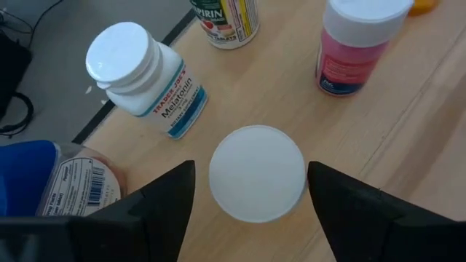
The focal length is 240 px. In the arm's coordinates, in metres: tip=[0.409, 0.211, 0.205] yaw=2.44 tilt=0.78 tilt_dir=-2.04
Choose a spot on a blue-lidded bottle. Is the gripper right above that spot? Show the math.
Blue-lidded bottle: pixel (50, 178)
Where the gripper would land: (256, 174)
Gap right in the image: about -0.111 m
Gap up in the image: about 0.002 m
Image right, in the arm's axes = (cos(yaw), sin(yaw)) = (cos(2.44), sin(2.44)) = (-0.764, 0.645)
Image up, in the arm's axes = (-sin(yaw), cos(yaw)) = (-0.645, -0.764)
Move = gap right * image right + gap up * image up = -0.111 * (-0.764, 0.645) + 0.002 * (-0.645, -0.764) = (0.084, -0.073) m
Goal = tip + move = (0.409, 0.211) + (0.084, -0.073) = (0.493, 0.138) m
Distance to move = sqrt(0.084^2 + (-0.073)^2) = 0.111 m
Lined up (within 0.02 m)? 0.111 >= 0.02, so no
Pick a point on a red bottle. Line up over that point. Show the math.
Red bottle: pixel (357, 44)
Where the gripper would land: (256, 174)
Gap right in the image: about 0.056 m
Gap up in the image: about 0.063 m
Image right, in the arm's axes = (cos(yaw), sin(yaw)) = (cos(2.44), sin(2.44)) = (-0.764, 0.645)
Image up, in the arm's axes = (-sin(yaw), cos(yaw)) = (-0.645, -0.764)
Move = gap right * image right + gap up * image up = 0.056 * (-0.764, 0.645) + 0.063 * (-0.645, -0.764) = (-0.083, -0.012) m
Goal = tip + move = (0.409, 0.211) + (-0.083, -0.012) = (0.326, 0.199) m
Distance to move = sqrt((-0.083)^2 + (-0.012)^2) = 0.084 m
Lined up to begin with (within 0.02 m)? 0.084 >= 0.02, so no
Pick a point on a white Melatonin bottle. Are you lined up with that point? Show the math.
White Melatonin bottle: pixel (142, 76)
Where the gripper would land: (256, 174)
Gap right in the image: about -0.058 m
Gap up in the image: about 0.053 m
Image right, in the arm's axes = (cos(yaw), sin(yaw)) = (cos(2.44), sin(2.44)) = (-0.764, 0.645)
Image up, in the arm's axes = (-sin(yaw), cos(yaw)) = (-0.645, -0.764)
Move = gap right * image right + gap up * image up = -0.058 * (-0.764, 0.645) + 0.053 * (-0.645, -0.764) = (0.010, -0.078) m
Goal = tip + move = (0.409, 0.211) + (0.010, -0.078) = (0.419, 0.133) m
Distance to move = sqrt(0.010^2 + (-0.078)^2) = 0.079 m
Lined up (within 0.02 m)? 0.079 >= 0.02, so no
